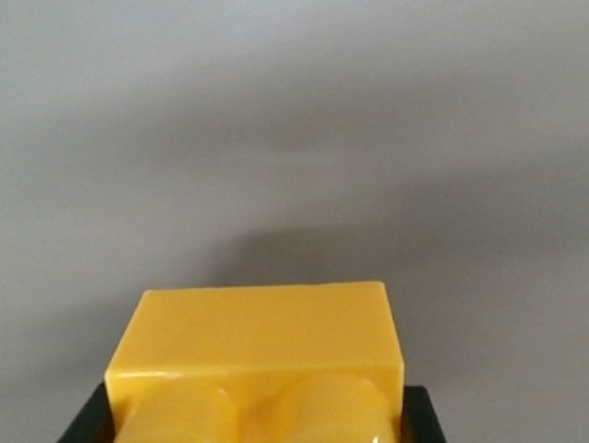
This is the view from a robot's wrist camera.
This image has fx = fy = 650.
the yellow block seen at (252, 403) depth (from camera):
13.6 cm
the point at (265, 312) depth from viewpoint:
15.4 cm
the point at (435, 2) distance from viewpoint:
21.6 cm
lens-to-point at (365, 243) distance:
24.1 cm
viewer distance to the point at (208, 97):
22.5 cm
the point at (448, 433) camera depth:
26.5 cm
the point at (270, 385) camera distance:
13.5 cm
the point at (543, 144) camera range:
23.1 cm
